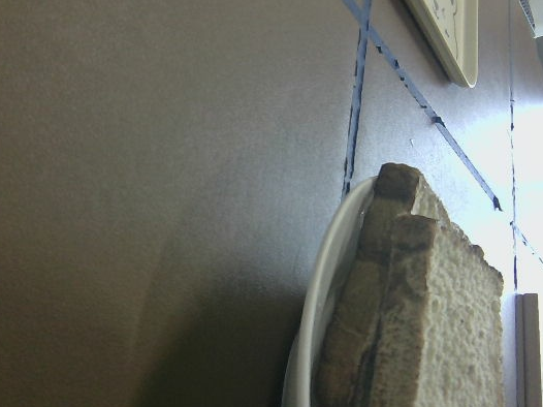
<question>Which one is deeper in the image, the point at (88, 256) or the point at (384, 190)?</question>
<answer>point at (384, 190)</answer>
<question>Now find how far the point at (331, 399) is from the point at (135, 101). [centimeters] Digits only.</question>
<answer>11.5</answer>
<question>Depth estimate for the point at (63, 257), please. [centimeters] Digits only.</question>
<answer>12.9</answer>
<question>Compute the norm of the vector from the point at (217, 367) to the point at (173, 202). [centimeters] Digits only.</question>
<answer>6.0</answer>
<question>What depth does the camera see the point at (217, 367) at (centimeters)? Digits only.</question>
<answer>16.9</answer>
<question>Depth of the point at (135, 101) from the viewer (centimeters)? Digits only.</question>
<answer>15.2</answer>
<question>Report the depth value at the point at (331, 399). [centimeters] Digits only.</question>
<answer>15.8</answer>
